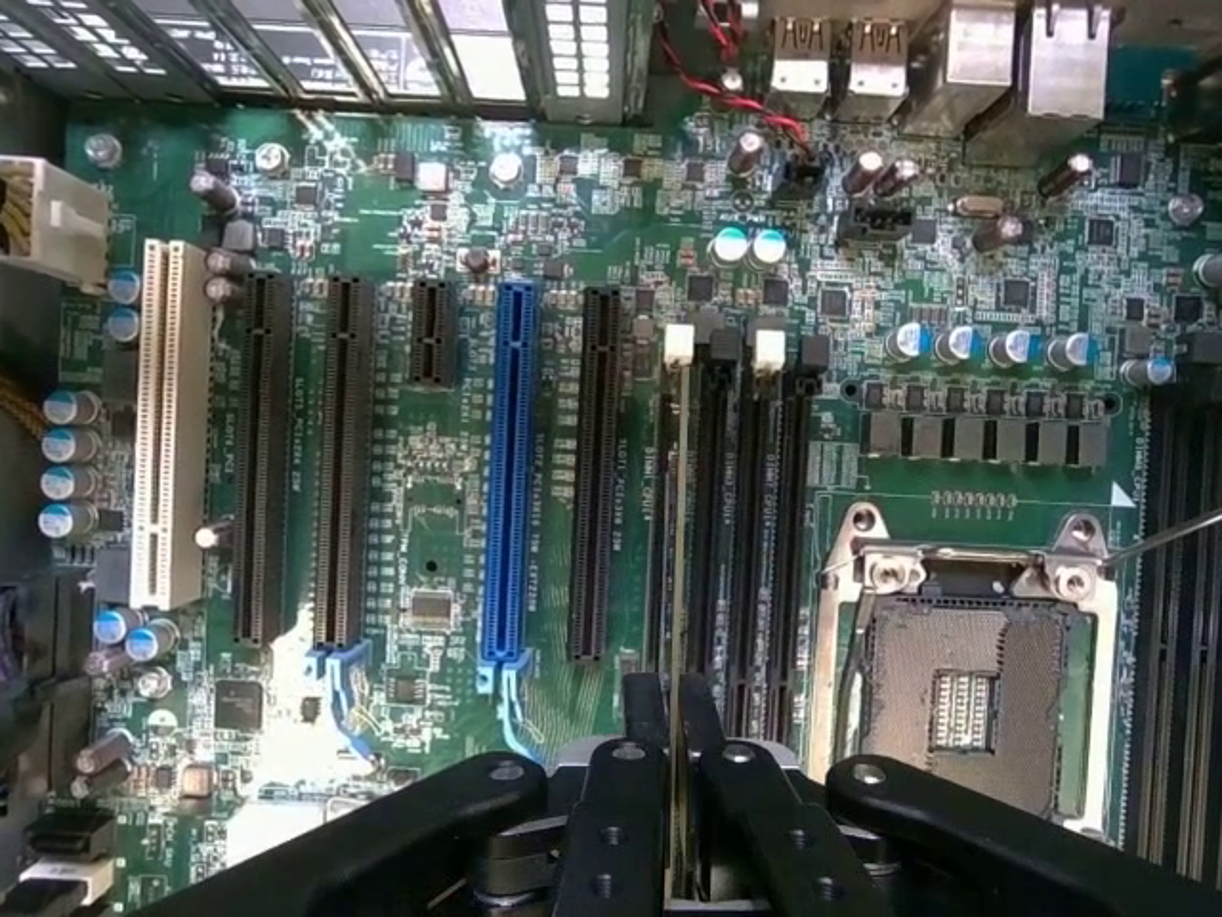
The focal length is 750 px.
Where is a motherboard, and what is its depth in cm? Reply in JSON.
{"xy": [548, 411], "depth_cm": 18.8}
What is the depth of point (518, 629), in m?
0.181
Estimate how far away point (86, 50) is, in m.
0.164
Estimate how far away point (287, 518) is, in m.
0.188
